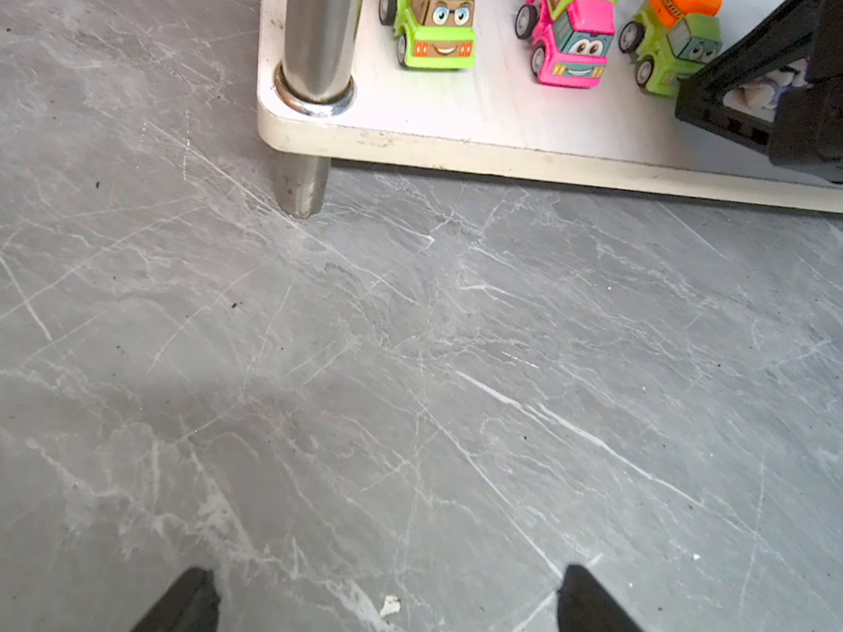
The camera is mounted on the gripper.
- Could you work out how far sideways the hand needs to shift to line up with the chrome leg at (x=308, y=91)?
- Looks like 0.029 m left.
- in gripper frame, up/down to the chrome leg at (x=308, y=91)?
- 0.071 m up in the tool frame.
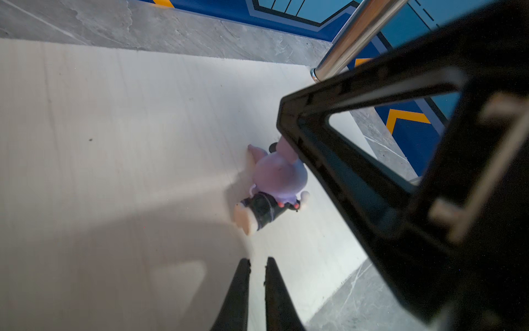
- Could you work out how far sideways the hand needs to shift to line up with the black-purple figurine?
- Looks like 0.012 m right.
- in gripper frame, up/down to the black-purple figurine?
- 0.036 m up in the tool frame.
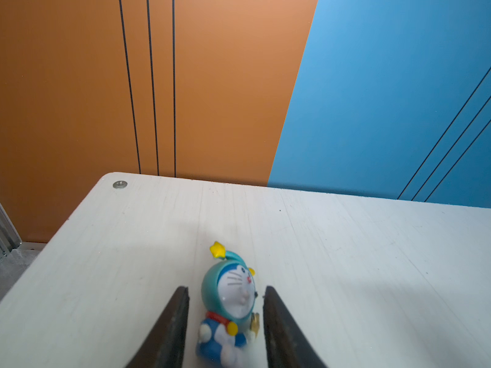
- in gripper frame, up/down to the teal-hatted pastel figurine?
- 0.007 m down in the tool frame.
